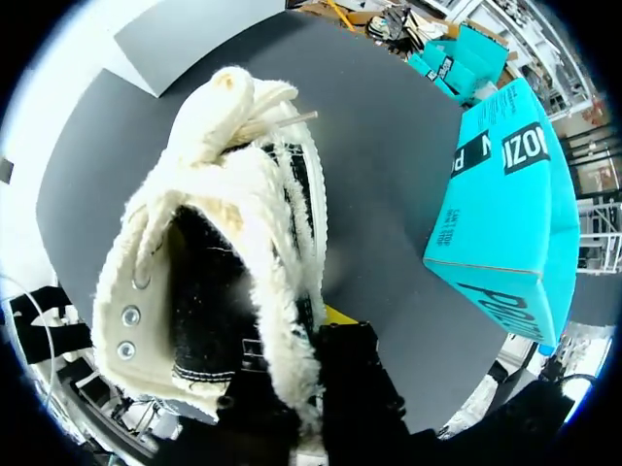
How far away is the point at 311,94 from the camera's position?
20.9 cm

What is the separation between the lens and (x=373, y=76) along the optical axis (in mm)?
222

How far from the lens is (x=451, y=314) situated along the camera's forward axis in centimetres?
22.9

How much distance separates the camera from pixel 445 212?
213mm

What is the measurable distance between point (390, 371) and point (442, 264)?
0.160m

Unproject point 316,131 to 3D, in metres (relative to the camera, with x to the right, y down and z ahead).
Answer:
(0.004, -0.110, 0.208)

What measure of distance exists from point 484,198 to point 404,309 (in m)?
0.157

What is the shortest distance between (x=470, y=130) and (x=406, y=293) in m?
0.257

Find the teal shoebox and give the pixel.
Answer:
[505,215]

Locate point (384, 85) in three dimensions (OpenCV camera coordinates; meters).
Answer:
(0.102, -0.207, 0.224)

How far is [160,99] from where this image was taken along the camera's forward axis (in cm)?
18.1

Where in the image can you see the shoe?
(224,244)

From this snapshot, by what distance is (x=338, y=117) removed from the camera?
0.212 m

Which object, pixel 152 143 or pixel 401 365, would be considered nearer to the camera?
pixel 152 143

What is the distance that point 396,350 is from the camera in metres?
0.216

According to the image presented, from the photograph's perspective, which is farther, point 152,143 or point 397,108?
point 397,108

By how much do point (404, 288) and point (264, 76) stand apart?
317mm

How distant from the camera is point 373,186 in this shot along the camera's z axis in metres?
0.215
